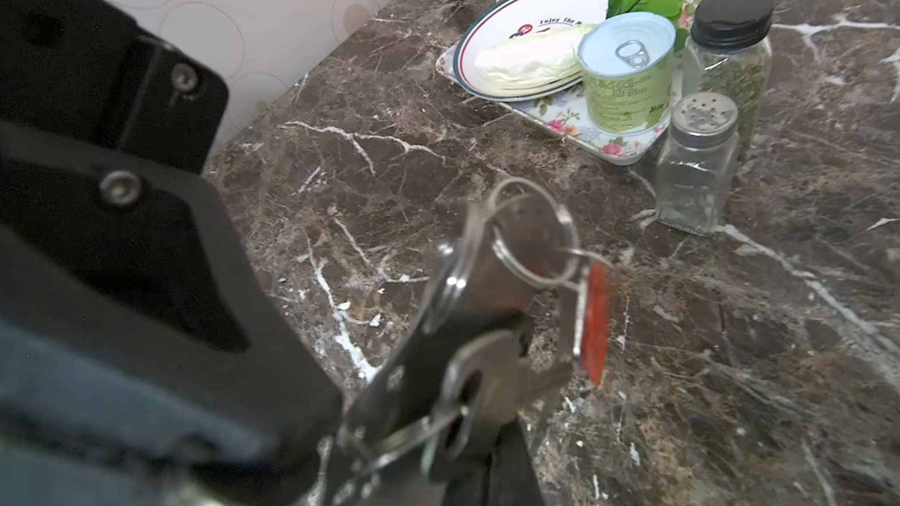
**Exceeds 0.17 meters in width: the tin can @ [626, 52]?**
no

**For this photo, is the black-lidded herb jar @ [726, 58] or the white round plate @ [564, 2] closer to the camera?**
black-lidded herb jar

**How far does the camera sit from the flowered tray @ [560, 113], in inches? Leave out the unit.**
15.1

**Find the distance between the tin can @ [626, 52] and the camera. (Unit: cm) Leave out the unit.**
30.9

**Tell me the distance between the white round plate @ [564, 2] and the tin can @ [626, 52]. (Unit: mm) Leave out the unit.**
198

